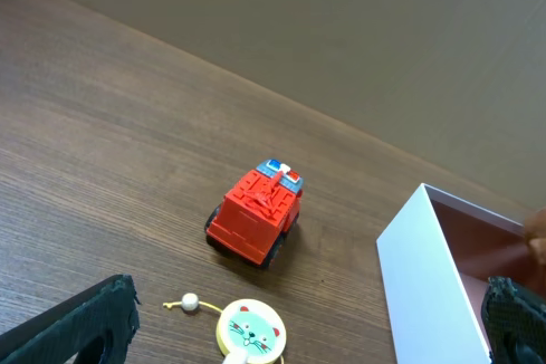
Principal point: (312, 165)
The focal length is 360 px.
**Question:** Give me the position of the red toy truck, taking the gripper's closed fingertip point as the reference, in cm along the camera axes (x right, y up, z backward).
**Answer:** [-4.3, -0.7, -17.5]

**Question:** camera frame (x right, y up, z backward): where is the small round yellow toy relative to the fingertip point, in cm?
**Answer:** [-4.3, -8.1, -16.2]

